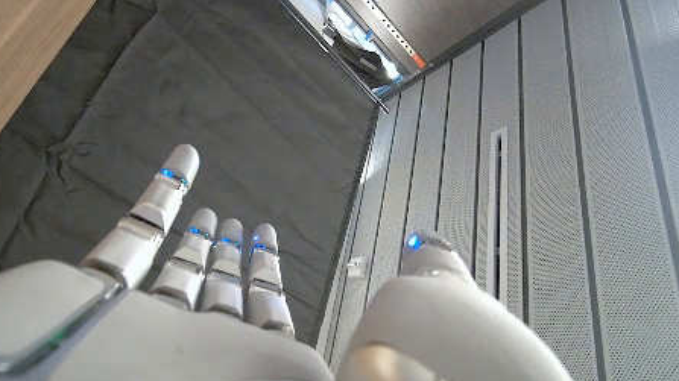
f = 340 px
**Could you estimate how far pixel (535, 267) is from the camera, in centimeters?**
About 142.3 centimeters from the camera.

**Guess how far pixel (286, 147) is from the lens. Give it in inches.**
Looks like 40.3 inches.

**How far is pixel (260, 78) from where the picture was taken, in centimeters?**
Approximately 99.8 centimeters.

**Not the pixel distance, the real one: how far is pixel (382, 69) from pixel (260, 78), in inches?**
My estimate is 66.1 inches.

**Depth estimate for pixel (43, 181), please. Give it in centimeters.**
Somewhere near 53.5 centimeters.

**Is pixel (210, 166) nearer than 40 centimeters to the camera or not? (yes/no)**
no

